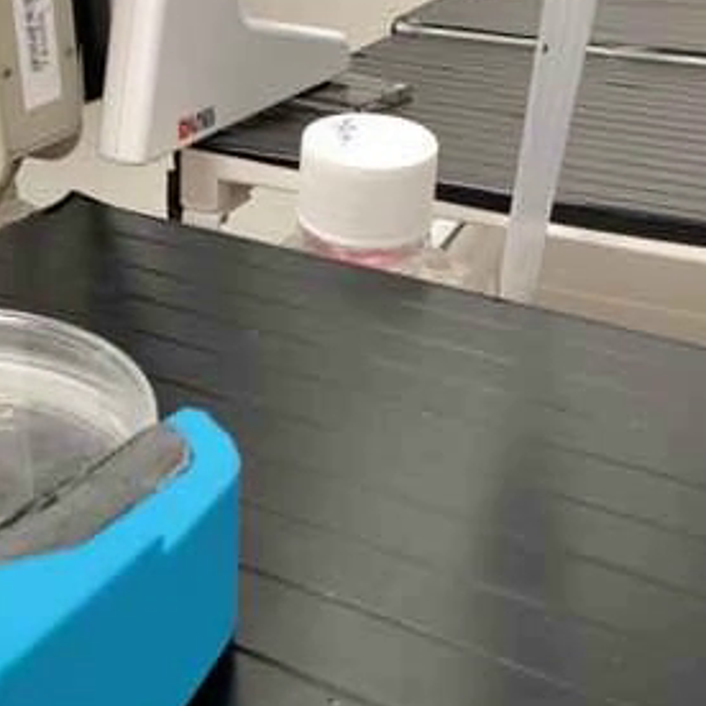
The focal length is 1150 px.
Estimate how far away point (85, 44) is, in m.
0.291
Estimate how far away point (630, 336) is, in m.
0.233
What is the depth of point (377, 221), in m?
0.261
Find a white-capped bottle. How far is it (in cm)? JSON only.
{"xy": [372, 182], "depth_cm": 25.8}
